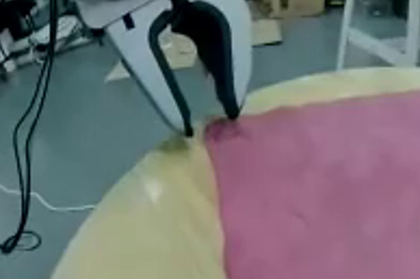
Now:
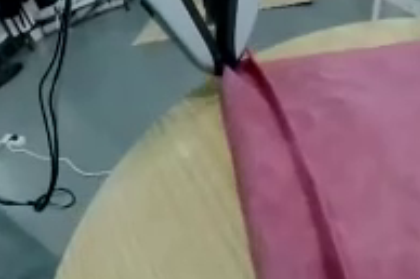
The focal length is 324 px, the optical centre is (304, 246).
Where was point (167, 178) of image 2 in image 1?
[141, 229]
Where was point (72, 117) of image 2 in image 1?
[45, 152]
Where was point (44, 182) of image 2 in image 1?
[13, 220]
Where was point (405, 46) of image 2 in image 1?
[365, 97]
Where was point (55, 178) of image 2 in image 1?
[24, 217]
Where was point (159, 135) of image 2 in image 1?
[132, 186]
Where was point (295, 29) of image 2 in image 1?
[268, 76]
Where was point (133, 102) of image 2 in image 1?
[105, 139]
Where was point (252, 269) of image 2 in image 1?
out of view
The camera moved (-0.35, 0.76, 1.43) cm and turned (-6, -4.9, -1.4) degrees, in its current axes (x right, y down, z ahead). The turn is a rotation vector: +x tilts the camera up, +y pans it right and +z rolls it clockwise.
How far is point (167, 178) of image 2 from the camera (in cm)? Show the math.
In image 1: (141, 229)
Lens distortion: too large to triangulate
Estimated depth ≈ 19.2 cm
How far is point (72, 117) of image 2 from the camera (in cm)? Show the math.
In image 1: (45, 152)
Lens distortion: too large to triangulate
Estimated depth ≈ 150.7 cm
